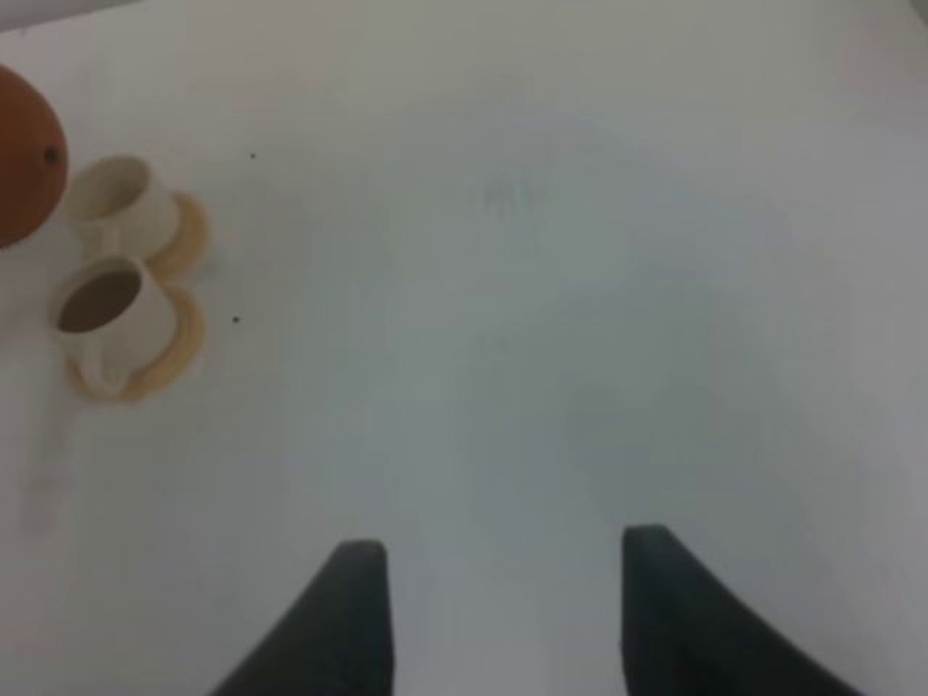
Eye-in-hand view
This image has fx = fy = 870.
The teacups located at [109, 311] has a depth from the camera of 0.476 m.
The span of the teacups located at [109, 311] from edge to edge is 0.057 m.
